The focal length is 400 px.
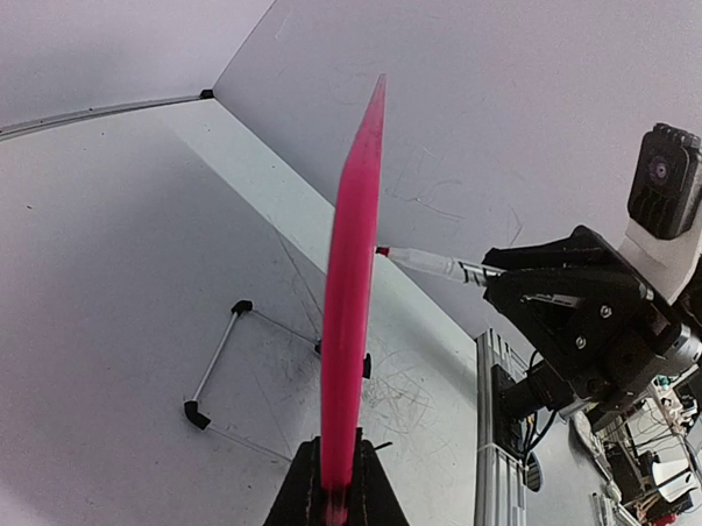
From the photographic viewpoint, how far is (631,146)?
0.56 meters

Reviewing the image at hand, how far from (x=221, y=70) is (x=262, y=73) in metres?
0.08

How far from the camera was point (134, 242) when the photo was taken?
35.1cm

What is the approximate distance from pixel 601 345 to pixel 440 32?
58.5 centimetres

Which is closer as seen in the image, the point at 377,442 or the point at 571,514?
the point at 377,442

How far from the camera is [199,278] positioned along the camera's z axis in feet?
1.27

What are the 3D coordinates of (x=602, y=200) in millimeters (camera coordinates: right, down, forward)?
(452, -108, 608)

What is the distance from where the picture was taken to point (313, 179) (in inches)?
28.82

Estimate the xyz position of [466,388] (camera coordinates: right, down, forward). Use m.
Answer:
(0.191, 0.208, 0.618)

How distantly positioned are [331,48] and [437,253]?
16.52 inches

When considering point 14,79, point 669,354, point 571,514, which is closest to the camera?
point 669,354

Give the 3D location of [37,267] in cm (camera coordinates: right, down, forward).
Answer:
(-25.7, 0.5, 25.6)

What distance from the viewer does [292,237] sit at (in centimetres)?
55.5

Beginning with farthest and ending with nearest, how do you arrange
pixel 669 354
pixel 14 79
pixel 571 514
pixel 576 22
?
pixel 571 514
pixel 576 22
pixel 14 79
pixel 669 354

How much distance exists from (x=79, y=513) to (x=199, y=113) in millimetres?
596

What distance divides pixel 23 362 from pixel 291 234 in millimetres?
396

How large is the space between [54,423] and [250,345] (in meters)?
0.21

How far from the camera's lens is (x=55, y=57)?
0.31 metres

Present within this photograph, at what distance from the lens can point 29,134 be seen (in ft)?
1.05

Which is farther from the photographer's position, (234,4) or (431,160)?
(431,160)

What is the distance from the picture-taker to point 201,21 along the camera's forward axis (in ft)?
1.64

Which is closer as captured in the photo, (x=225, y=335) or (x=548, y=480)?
(x=225, y=335)

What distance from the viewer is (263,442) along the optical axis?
1.030ft
